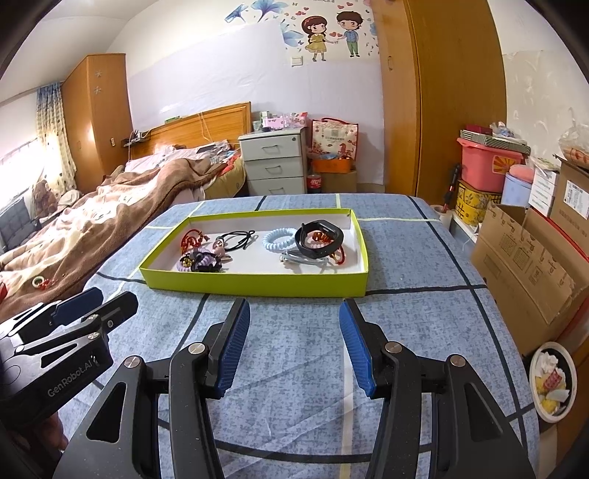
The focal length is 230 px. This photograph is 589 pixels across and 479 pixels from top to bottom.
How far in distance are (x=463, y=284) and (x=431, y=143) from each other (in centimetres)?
92.0

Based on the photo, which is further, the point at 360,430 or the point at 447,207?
the point at 447,207

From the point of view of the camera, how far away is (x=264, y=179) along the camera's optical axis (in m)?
1.44

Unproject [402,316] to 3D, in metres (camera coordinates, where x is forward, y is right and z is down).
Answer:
(0.193, 0.105, 0.066)

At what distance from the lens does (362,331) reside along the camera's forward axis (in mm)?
87

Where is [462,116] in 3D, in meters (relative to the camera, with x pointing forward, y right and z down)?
(0.697, 0.788, -0.610)

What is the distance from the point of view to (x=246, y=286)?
228 mm

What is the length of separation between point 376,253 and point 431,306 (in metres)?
0.11

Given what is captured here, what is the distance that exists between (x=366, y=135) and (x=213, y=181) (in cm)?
121.5

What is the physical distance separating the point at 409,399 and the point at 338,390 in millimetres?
114

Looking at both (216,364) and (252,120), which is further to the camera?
(252,120)

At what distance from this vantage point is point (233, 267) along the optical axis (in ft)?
0.93

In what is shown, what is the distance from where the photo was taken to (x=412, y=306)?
0.20 m

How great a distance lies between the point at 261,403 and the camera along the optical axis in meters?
0.14

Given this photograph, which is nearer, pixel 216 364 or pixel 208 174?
pixel 216 364

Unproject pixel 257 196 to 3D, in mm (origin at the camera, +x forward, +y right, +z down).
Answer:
(487, -78, -112)

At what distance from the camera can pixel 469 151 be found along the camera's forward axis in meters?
0.70

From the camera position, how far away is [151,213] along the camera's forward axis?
69.1cm

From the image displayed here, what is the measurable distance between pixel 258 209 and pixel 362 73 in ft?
5.36

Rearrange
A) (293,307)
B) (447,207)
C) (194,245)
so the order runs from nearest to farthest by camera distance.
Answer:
(293,307) → (194,245) → (447,207)

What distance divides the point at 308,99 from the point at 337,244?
5.525 ft

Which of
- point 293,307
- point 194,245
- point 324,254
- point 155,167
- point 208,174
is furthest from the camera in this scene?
point 155,167

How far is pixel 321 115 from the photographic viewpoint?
1.54 meters
